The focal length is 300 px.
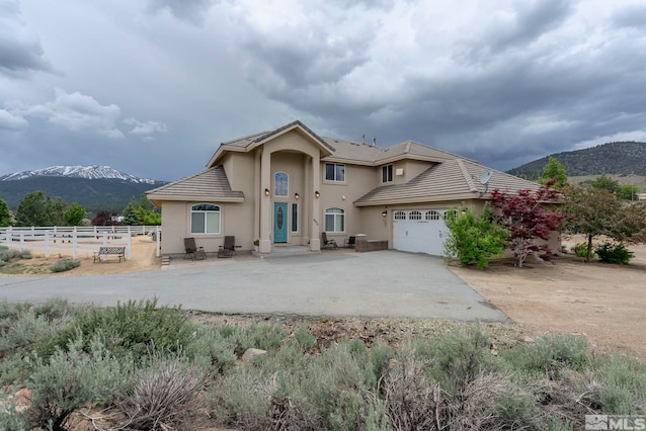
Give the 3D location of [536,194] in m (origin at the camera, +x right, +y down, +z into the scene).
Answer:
(9.18, -0.90, 12.82)

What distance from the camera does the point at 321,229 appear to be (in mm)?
19577

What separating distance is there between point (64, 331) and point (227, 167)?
15.2 m

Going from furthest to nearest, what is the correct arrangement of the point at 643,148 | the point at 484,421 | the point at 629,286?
the point at 643,148, the point at 629,286, the point at 484,421

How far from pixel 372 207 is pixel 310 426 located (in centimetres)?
1805

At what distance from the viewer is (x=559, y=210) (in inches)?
613

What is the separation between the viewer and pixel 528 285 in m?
9.28

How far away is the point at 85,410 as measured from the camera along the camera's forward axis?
2772 millimetres

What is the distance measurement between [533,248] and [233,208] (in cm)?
1455

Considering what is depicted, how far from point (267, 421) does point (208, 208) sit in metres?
15.0

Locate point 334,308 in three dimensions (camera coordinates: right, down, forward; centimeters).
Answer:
(25, 204, 655)

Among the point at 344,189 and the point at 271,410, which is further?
the point at 344,189

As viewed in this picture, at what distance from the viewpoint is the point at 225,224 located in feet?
54.3

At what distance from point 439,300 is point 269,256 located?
10.2 metres

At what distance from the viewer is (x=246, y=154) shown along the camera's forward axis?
17455 millimetres

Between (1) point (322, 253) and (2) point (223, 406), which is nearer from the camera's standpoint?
(2) point (223, 406)

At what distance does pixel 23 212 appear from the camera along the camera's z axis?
38.5 meters

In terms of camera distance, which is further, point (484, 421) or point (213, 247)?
point (213, 247)

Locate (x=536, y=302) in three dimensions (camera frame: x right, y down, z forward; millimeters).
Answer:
(5245, 2127, 7321)

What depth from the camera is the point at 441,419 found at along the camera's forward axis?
7.98ft

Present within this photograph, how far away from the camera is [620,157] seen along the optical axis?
77182 mm

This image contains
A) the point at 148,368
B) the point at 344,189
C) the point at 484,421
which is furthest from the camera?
the point at 344,189

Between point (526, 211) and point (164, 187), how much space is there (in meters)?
16.7
